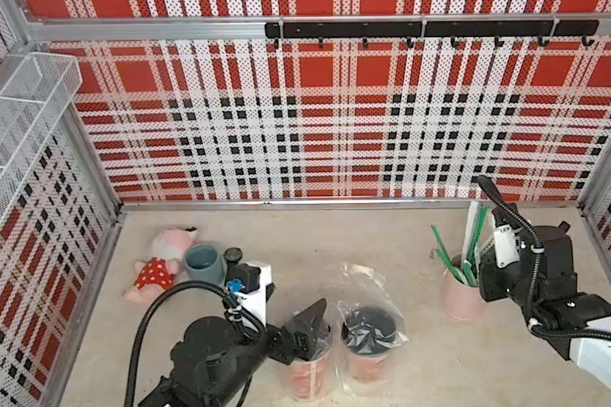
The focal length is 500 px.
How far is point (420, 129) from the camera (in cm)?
113.2
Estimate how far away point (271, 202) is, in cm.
128.3
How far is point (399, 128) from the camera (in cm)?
113.0
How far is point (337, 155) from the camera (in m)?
1.192
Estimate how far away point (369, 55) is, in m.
0.983
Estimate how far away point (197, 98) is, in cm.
105.5
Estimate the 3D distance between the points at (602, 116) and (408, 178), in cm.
44.2
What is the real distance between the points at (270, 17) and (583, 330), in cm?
73.2
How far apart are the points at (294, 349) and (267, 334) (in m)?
0.048
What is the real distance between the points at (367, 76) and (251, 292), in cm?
58.5
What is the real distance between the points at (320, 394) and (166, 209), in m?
0.661
